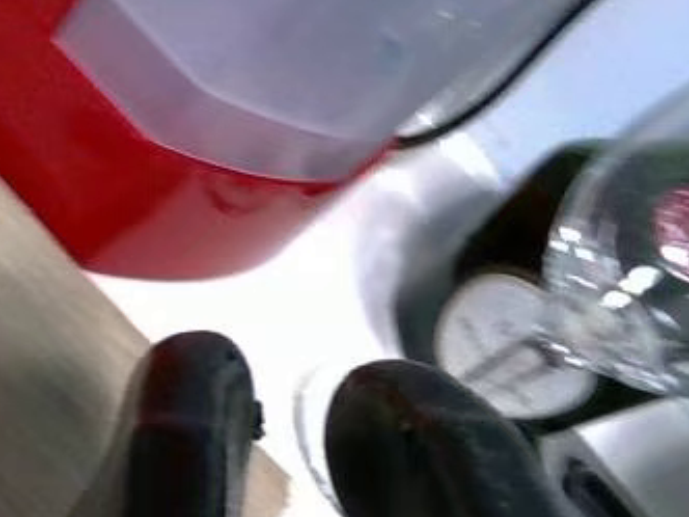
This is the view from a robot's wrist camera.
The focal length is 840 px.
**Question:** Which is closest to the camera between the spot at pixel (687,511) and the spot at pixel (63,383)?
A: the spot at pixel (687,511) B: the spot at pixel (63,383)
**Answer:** B

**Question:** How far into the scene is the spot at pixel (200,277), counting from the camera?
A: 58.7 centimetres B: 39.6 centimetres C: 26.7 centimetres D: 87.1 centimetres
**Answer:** C

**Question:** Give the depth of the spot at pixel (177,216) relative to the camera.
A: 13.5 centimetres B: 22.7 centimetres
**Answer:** B

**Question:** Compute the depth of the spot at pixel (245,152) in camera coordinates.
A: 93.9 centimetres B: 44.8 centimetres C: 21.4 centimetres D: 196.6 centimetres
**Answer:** C

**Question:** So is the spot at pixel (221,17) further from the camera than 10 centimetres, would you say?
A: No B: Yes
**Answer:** B

